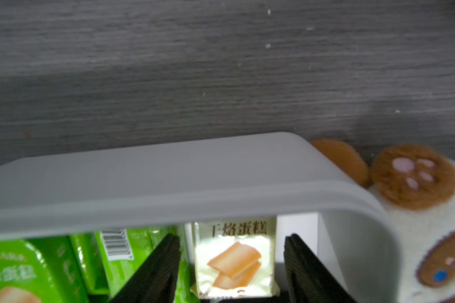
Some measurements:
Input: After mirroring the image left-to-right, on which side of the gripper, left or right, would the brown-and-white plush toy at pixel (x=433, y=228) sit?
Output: Left
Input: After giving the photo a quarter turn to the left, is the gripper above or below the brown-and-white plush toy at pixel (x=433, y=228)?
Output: Below
